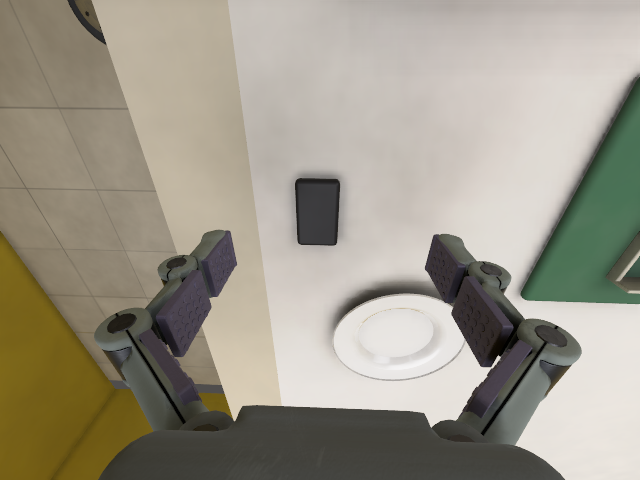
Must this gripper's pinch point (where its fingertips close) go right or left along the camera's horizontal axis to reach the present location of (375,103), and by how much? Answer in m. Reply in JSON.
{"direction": "right", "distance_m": 0.027}

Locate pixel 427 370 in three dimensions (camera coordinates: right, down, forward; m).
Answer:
(0.107, 0.130, 0.255)

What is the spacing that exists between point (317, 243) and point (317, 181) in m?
0.047

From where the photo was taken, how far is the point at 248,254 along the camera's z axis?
0.208 meters

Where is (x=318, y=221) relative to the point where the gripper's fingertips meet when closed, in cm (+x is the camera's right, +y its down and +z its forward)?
(-0.7, -1.8, 4.0)

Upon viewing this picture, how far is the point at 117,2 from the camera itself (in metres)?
0.130

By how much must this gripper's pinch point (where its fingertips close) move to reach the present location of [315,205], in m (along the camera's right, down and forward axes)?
(-0.009, -0.028, 0.034)

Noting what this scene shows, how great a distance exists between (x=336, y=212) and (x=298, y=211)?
2.6 centimetres

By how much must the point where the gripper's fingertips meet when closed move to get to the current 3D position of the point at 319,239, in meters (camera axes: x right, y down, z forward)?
(-0.006, -0.005, 0.047)

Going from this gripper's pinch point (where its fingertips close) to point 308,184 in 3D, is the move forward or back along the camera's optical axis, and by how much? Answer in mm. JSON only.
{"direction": "forward", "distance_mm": 26}

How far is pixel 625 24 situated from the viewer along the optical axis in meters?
0.127

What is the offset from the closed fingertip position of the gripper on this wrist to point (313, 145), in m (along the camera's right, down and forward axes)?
(-0.010, -0.065, 0.022)

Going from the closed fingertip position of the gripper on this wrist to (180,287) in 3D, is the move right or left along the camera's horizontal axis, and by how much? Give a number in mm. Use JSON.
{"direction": "left", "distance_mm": 59}

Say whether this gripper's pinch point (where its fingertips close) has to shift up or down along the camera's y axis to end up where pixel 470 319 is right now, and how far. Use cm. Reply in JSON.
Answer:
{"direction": "down", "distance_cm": 2.6}

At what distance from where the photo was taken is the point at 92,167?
1002 millimetres

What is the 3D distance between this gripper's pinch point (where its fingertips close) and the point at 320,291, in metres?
0.094

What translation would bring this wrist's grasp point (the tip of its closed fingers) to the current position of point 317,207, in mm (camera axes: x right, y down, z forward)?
(-7, -27, 34)

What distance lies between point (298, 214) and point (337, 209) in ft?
0.089

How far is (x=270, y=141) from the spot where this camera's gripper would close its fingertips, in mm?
80

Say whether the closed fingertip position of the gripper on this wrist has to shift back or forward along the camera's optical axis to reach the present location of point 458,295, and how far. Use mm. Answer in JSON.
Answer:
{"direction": "back", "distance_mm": 32}
